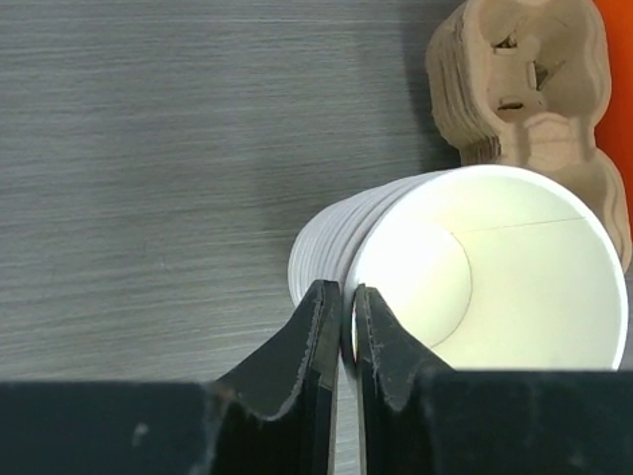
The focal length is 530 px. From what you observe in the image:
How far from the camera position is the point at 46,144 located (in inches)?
15.48

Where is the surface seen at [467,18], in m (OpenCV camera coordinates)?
(0.094, -0.137, 0.320)

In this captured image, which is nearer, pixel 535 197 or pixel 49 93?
pixel 535 197

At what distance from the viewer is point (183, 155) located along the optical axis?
1.325ft

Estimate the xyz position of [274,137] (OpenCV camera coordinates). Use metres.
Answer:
(-0.032, -0.077, 0.413)

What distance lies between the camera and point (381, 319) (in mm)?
111

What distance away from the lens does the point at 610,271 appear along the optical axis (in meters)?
0.154

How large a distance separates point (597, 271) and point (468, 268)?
0.226 feet

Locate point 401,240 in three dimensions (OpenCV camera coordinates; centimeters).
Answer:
(3.7, 0.1, 22.8)

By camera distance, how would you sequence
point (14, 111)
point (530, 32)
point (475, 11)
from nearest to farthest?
point (475, 11)
point (530, 32)
point (14, 111)

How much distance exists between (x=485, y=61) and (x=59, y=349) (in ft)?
1.150

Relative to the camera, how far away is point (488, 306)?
209mm

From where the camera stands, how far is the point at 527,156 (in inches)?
12.83

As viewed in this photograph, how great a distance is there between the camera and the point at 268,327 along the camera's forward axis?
0.405 m

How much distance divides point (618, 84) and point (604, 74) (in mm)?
33

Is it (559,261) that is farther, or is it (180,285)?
(180,285)

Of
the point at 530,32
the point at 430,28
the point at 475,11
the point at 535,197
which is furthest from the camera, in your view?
the point at 430,28

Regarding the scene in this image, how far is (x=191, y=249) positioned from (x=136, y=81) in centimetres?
13.2

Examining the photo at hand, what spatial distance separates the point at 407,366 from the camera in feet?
0.282

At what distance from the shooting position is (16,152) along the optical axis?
39.0 cm

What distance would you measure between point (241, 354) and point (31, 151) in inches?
8.29

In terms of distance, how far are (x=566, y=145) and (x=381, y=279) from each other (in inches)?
7.39

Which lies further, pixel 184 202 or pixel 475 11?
pixel 184 202
